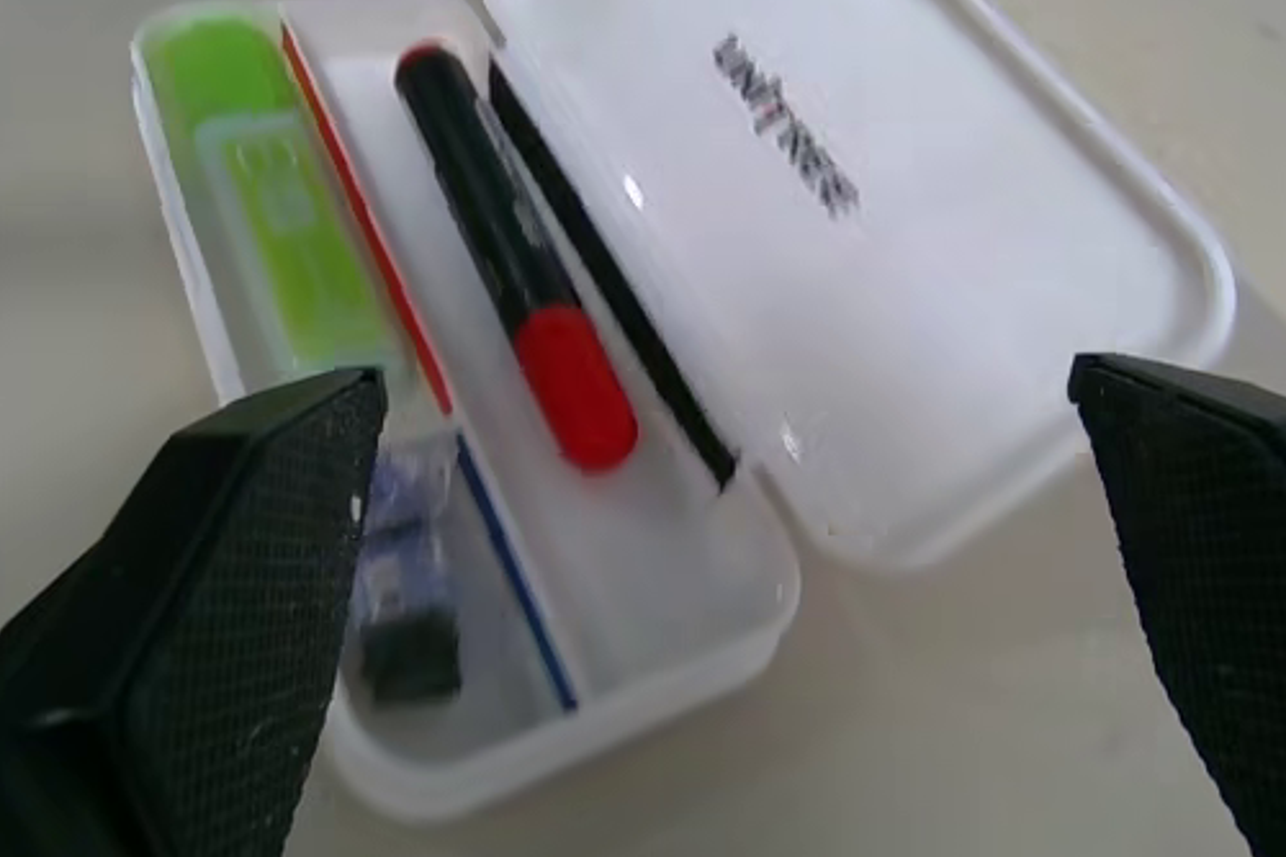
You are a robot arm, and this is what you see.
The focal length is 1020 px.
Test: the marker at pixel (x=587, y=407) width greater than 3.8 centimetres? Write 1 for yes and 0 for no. 0
